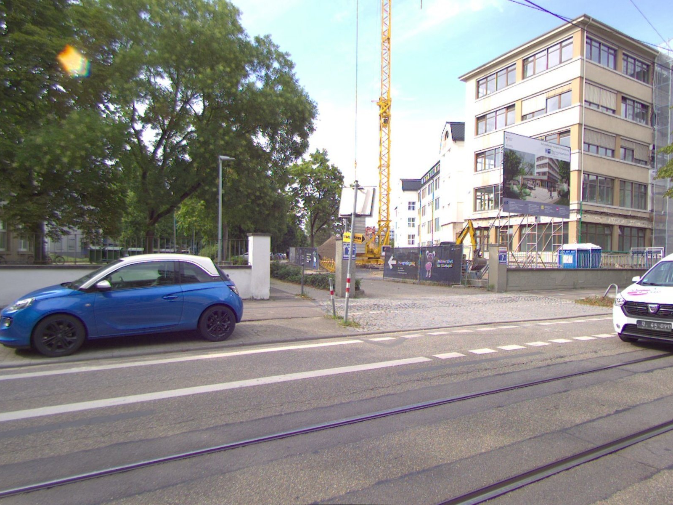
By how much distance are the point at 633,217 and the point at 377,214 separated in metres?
24.8

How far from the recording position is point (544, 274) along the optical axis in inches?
751

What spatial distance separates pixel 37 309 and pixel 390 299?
9394mm

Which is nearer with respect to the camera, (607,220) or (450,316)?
(450,316)

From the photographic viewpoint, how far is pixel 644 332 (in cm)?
791

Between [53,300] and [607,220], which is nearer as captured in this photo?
[53,300]

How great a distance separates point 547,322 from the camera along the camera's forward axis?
31.8 ft

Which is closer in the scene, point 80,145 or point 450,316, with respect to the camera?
point 450,316

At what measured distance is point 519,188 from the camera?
19023 millimetres

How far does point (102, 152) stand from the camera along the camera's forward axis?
15.3m

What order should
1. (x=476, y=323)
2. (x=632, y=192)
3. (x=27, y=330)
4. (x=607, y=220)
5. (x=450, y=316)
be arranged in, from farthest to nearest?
(x=632, y=192) → (x=607, y=220) → (x=450, y=316) → (x=476, y=323) → (x=27, y=330)

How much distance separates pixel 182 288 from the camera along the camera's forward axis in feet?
23.2

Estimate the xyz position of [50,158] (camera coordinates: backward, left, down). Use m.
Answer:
(-15.09, 10.20, -3.24)

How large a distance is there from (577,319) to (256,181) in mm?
13055

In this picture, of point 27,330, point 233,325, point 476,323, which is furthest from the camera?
point 476,323

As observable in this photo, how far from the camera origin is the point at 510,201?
61.4 feet

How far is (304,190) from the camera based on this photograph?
1735 inches

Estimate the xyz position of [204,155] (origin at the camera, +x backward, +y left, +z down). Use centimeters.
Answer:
(-1885, 593, -419)

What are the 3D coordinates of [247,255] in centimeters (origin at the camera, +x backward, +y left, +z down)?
(-1253, 265, 10)

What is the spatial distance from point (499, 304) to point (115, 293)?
1097 cm

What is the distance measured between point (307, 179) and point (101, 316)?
3685cm

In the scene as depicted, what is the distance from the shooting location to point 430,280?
2128 cm

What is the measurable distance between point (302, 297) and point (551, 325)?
6.86 meters
